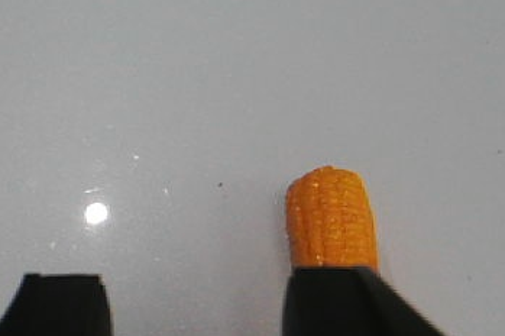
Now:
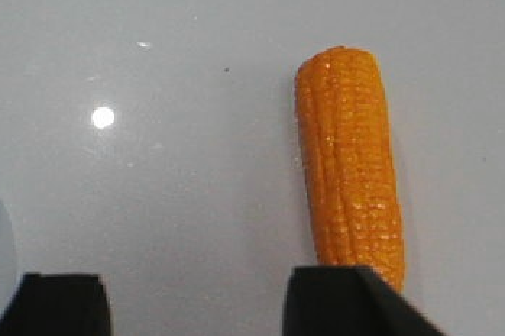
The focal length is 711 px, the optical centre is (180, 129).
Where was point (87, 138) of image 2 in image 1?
[83, 250]
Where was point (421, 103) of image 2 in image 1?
[407, 222]
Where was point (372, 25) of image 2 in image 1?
[358, 145]
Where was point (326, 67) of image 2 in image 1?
[314, 186]
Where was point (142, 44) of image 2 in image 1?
[139, 158]
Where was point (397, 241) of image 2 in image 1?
out of view
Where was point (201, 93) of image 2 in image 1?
[195, 208]
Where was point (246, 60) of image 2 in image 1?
[239, 176]
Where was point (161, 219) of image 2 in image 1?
[154, 334]
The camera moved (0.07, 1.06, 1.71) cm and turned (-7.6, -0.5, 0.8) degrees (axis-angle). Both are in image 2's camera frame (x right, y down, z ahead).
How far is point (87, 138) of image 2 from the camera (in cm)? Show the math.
Same point in image 1: (83, 250)
Lens distortion: small
Corrected for the turn = (83, 250) rotated by (7.6, 0.5, -0.8) degrees = (92, 156)
Disparity in y = 156 − 138 = 18 px
Pixels from centre = 156 − 129 = 27 px
Depth = (focal length × move down − pixels from centre × move ahead) / disparity = (711 × 1.06 − 27 × 1.71) / 18 = (753.66 − 46.17) / 18 = 707.49 / 18 = 39.3 cm
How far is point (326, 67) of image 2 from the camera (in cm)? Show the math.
Same point in image 1: (314, 186)
Lens distortion: small
Corrected for the turn = (314, 186) rotated by (7.6, 0.5, -0.8) degrees = (320, 90)
Disparity in y = 90 − 67 = 23 px
Pixels from centre = 90 − 129 = -39 px
Depth = (focal length × move down − pixels from centre × move ahead) / disparity = (711 × 1.06 − (-39) × 1.71) / 23 = (753.66 − (-66.69)) / 23 = 820.35 / 23 = 35.7 cm
